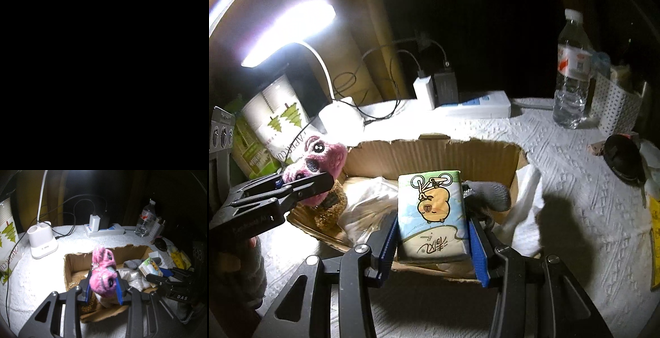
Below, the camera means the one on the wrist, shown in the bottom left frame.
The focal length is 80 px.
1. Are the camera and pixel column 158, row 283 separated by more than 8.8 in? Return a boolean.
False
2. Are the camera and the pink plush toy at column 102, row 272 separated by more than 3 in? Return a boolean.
True
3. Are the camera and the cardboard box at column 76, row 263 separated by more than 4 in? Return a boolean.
True
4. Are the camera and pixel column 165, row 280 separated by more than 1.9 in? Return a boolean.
True
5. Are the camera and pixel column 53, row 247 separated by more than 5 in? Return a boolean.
True
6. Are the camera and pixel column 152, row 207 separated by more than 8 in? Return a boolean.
True
